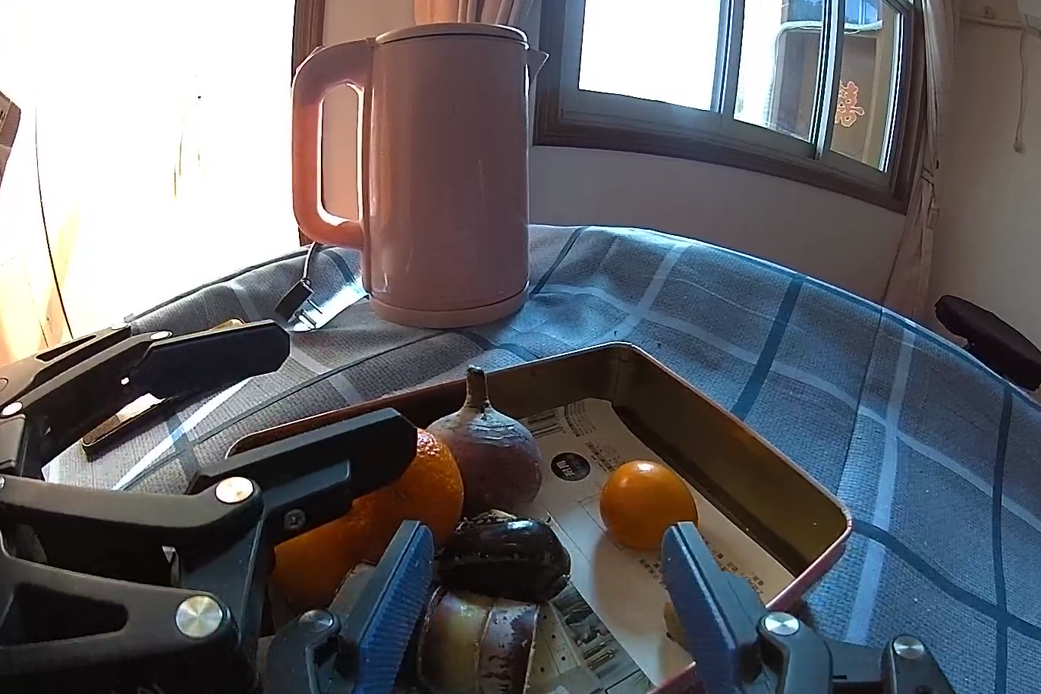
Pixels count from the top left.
Query: So which is further, the small orange at 646,505 or the dark wrinkled fruit at 506,558?
Result: small orange
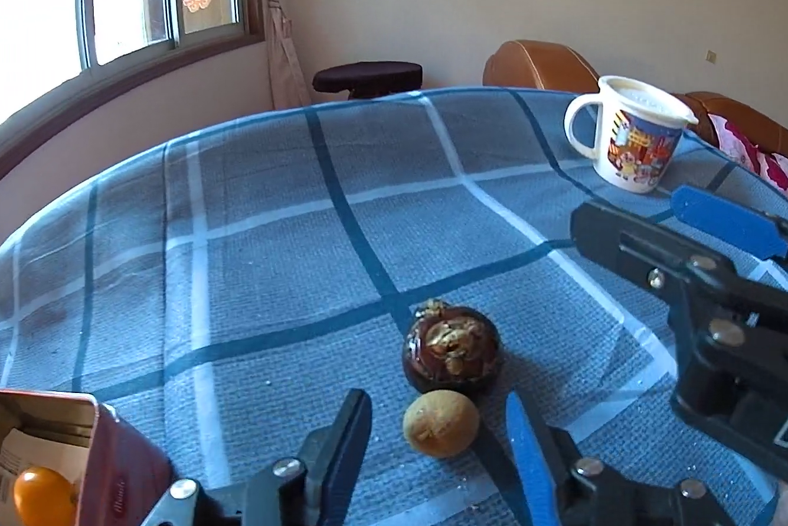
Query: So which is further, the small tan fruit at 441,424 or the counter at 271,233?
Result: counter
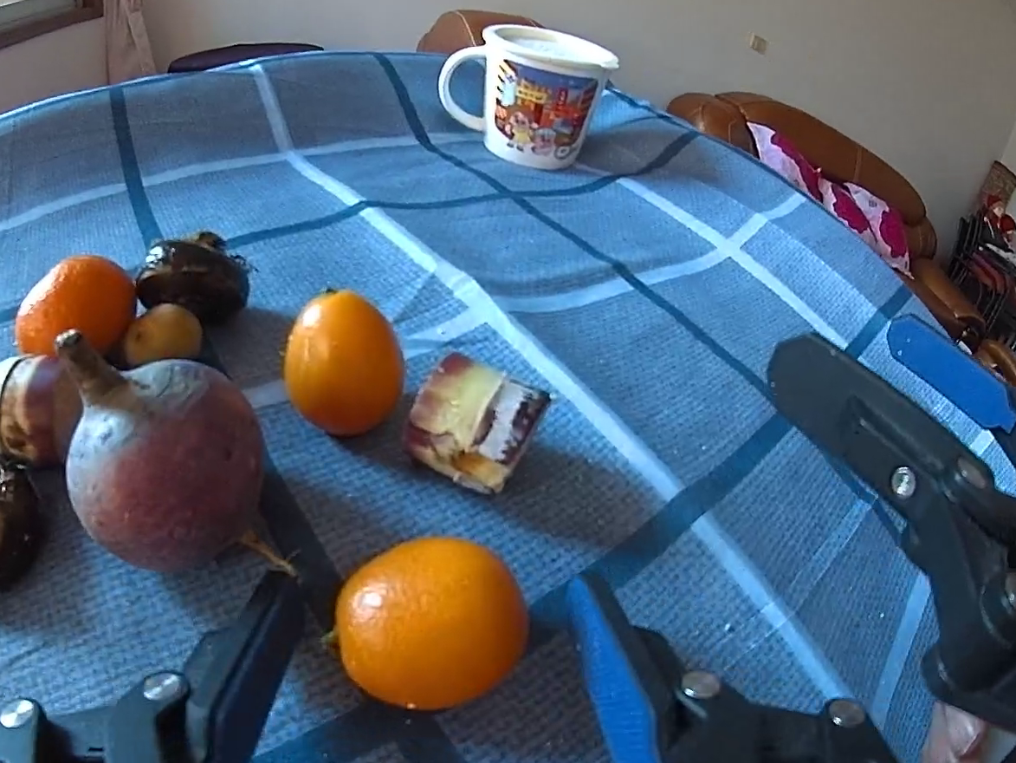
Query: So which is further, the table at 622,269 or the orange fruit at 430,635?
Result: table
